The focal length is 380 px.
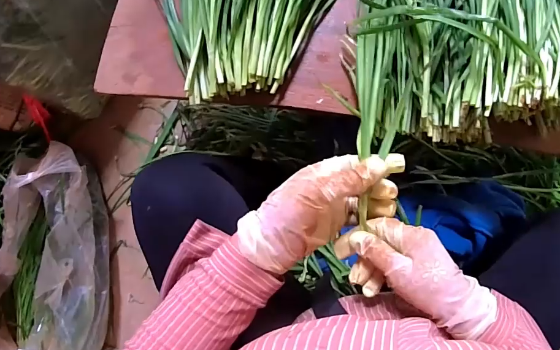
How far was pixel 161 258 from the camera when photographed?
37.4cm

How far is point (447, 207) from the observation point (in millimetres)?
513

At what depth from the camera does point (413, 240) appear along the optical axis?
31.3cm

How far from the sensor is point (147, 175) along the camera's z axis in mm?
390

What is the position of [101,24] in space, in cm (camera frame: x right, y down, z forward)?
(-38.5, -31.7, 68.5)

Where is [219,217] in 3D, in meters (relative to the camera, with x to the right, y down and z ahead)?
(-0.067, 0.045, 0.405)

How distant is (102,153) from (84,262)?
11.15 inches

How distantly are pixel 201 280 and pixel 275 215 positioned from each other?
0.286 feet

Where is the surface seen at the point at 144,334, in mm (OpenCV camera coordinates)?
(-128, 139, 304)

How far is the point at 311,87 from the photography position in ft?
1.602

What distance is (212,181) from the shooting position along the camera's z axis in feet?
1.376

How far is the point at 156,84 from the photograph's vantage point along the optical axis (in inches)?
20.21

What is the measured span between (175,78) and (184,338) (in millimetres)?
350

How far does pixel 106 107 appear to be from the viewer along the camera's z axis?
36.07 inches

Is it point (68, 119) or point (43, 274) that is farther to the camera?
point (68, 119)

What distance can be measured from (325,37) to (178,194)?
0.929 ft

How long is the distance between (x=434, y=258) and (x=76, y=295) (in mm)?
803

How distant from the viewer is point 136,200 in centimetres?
38.0

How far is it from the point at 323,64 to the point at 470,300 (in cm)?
34.3
